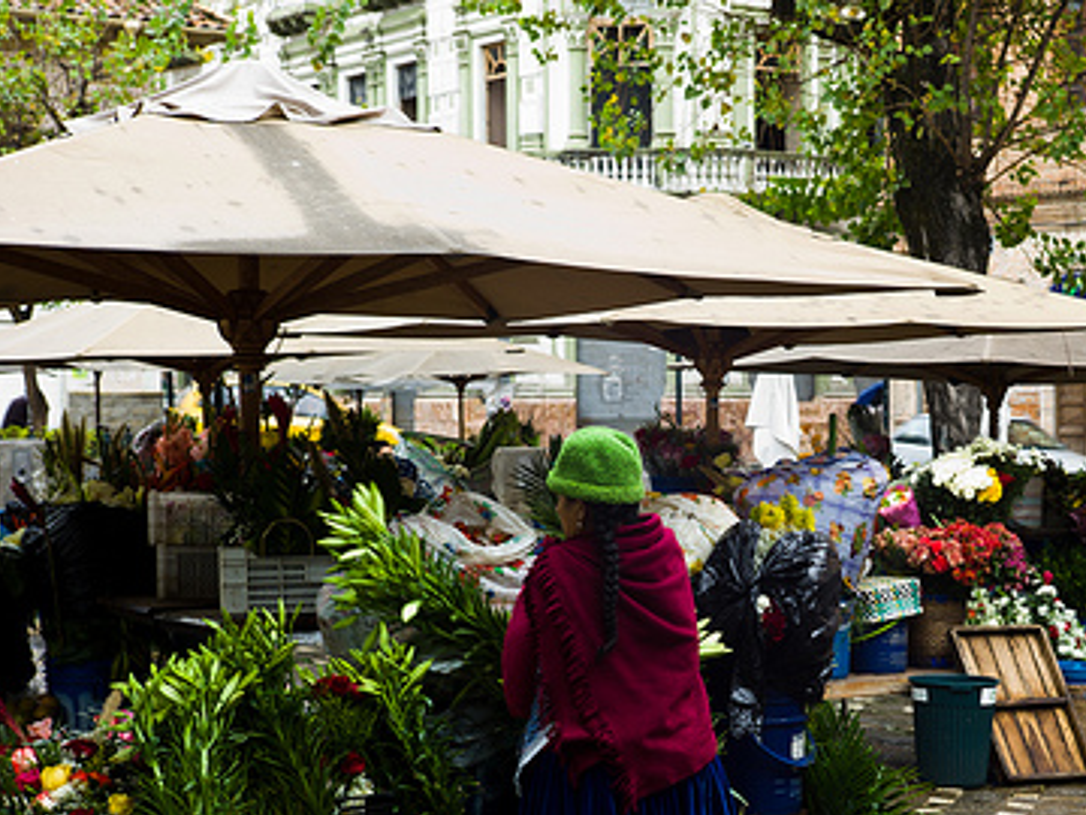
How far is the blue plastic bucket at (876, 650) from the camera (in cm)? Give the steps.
Endpoints: (850, 647), (908, 647)
Actual size ≈ 29.6 cm
Apparent size = 908 - 850 = 58 px
Focal length ≈ 1920 px
Depth = focal length × actual size / apparent size = 1920 × 29.6 / 58 = 979.9 cm
